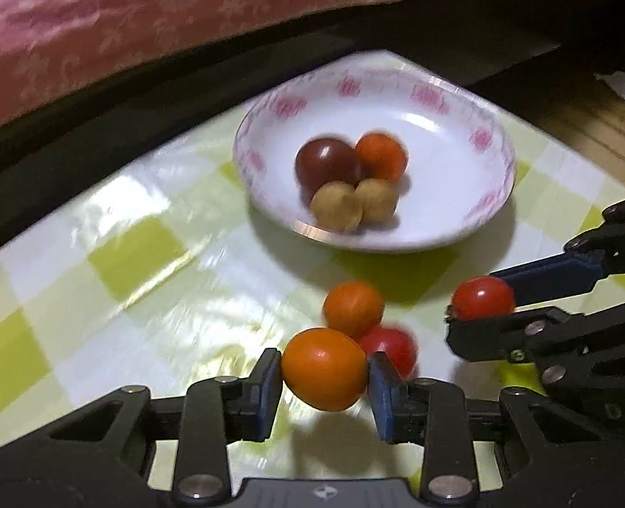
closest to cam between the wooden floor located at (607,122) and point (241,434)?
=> Point (241,434) is closer to the camera.
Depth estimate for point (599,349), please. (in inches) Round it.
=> It's roughly 4 in from the lens.
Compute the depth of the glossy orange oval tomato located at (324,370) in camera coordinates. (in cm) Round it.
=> That's 14 cm.
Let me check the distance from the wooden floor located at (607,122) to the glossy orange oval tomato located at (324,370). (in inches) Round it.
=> My estimate is 43 in.
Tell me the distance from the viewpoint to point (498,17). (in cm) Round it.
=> Looks like 53 cm.
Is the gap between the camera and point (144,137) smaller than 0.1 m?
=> no
